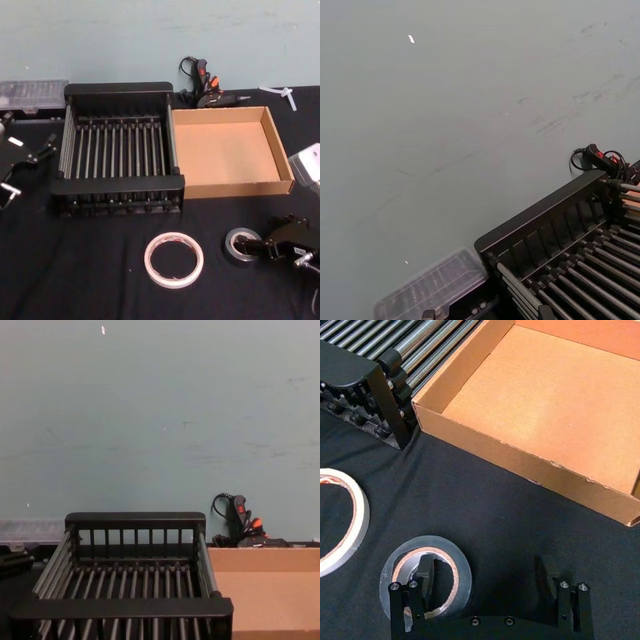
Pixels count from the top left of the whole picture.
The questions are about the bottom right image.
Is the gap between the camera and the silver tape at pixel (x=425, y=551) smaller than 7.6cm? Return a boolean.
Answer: false
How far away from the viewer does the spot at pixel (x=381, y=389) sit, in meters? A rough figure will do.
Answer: approx. 0.19m
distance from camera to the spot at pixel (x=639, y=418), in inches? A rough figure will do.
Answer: approx. 10in
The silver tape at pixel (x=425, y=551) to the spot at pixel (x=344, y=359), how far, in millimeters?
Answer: approx. 143mm
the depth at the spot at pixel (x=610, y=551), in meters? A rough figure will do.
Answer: approx. 0.19m
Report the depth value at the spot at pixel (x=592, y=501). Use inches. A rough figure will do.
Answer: approx. 8in
